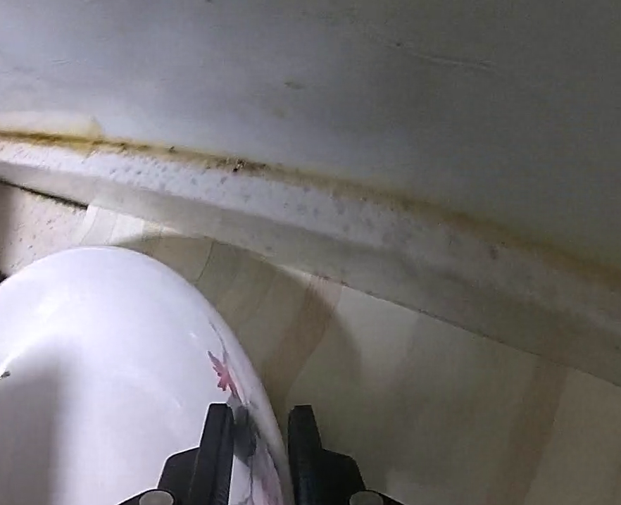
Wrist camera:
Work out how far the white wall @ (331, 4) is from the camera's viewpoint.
58 mm

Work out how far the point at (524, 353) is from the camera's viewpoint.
119 mm

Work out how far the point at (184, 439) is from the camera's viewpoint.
137 mm

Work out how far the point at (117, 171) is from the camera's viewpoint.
149 mm

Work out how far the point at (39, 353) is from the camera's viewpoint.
168 mm

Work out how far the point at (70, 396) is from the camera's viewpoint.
159 mm

